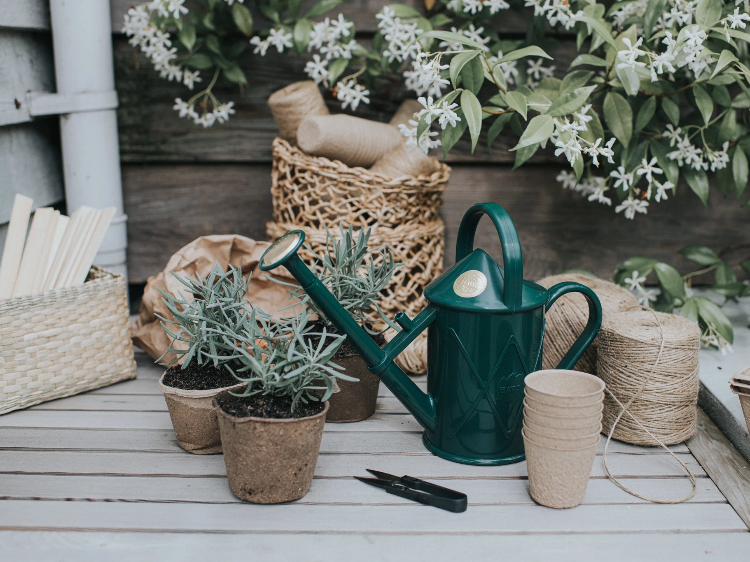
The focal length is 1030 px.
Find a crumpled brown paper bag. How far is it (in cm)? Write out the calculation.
Pixel: (202, 266)
Edge pixels: (132, 327), (283, 268)
Apparent size = sqrt((283 - 132)^2 + (327 - 268)^2) = 162 px
True size: about 19.0 cm
Distance = focal length * true size / apparent size = 1030 * 19.0 / 162 = 120.8 cm
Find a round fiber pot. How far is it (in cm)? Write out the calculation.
Pixel: (270, 455)
Edge pixels: (223, 452), (317, 457)
Apparent size = sqrt((317 - 223)^2 + (457 - 452)^2) = 94 px
True size: about 8.3 cm
Distance = focal length * true size / apparent size = 1030 * 8.3 / 94 = 90.9 cm
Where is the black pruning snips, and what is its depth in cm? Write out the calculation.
Pixel: (418, 490)
Edge pixels: (355, 476), (467, 505)
Apparent size = sqrt((467 - 355)^2 + (505 - 476)^2) = 116 px
True size: about 10.5 cm
Distance = focal length * true size / apparent size = 1030 * 10.5 / 116 = 93.2 cm
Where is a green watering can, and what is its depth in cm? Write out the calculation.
Pixel: (462, 342)
Edge pixels: (288, 233), (523, 380)
Apparent size = sqrt((523 - 288)^2 + (380 - 233)^2) = 277 px
True size: about 26.4 cm
Distance = focal length * true size / apparent size = 1030 * 26.4 / 277 = 98.2 cm
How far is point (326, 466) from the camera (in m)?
0.988
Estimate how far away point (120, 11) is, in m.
1.304
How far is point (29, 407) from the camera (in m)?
1.091
